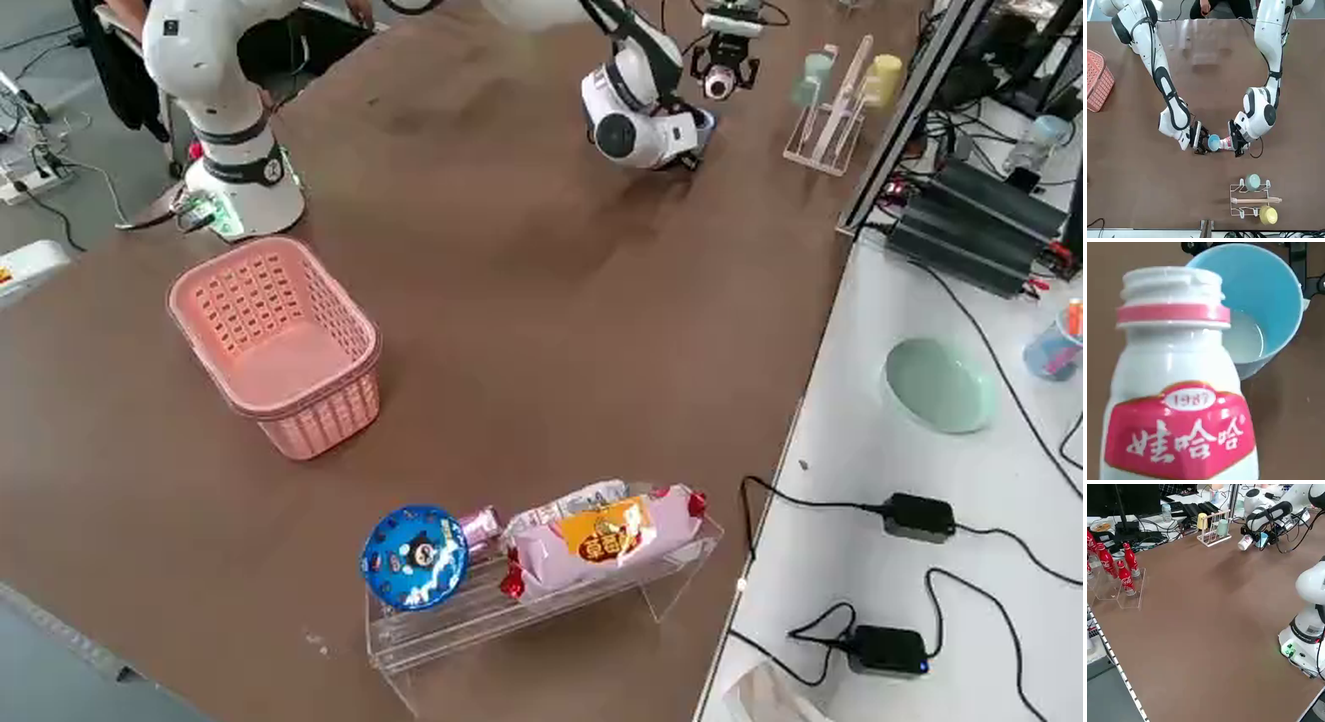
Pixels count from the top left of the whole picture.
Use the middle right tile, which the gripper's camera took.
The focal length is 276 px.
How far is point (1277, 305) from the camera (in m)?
0.190
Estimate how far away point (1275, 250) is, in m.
0.218
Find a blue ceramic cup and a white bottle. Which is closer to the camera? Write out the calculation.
Blue ceramic cup: pixel (1261, 295), depth ~ 19.9 cm
White bottle: pixel (1175, 432), depth ~ 7.3 cm
Compare the depths: 7.3 < 19.9
Closer: white bottle
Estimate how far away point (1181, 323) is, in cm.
7.9
